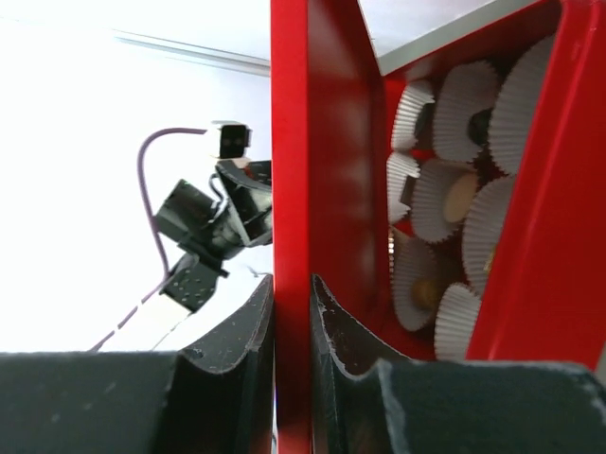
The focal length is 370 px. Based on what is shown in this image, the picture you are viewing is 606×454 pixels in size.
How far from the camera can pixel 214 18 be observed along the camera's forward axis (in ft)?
1.641

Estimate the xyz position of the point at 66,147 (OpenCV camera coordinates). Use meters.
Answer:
(-0.496, -0.175, 0.770)

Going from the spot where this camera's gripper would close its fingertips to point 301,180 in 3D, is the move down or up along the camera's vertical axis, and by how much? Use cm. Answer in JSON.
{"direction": "up", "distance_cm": 3.5}

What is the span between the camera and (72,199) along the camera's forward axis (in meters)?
0.804

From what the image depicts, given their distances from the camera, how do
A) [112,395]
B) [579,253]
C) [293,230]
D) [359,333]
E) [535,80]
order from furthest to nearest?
[535,80], [579,253], [293,230], [359,333], [112,395]

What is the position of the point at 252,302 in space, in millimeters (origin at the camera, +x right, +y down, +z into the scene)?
(-15, 21, 109)

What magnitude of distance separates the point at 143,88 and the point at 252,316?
79.5cm

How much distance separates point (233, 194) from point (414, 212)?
0.197 m

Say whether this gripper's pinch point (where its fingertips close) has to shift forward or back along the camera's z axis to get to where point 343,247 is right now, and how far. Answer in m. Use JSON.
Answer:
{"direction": "forward", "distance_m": 0.047}

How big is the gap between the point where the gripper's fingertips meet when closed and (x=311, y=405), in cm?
4.8

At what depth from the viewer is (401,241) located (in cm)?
32.3

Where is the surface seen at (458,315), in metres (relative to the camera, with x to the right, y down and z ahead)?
(0.096, 0.053, 0.228)

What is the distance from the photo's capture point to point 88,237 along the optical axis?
83.4cm

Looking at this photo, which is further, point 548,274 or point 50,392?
point 548,274

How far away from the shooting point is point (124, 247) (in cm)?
85.2

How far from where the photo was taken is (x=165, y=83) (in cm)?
75.9

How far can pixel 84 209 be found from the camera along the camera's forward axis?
0.813 m

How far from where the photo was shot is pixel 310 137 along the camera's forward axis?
0.113 meters

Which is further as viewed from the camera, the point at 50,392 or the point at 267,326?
the point at 267,326

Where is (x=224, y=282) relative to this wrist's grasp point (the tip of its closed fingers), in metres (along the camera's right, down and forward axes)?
(-0.188, 0.108, 0.762)

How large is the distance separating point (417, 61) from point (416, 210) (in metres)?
0.112

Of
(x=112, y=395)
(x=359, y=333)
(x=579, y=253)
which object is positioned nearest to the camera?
(x=112, y=395)

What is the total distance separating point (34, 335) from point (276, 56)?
105.2cm

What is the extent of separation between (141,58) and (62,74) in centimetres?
15.8

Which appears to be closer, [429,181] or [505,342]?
[505,342]

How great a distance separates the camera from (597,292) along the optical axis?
14.0cm

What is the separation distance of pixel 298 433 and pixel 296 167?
84 mm
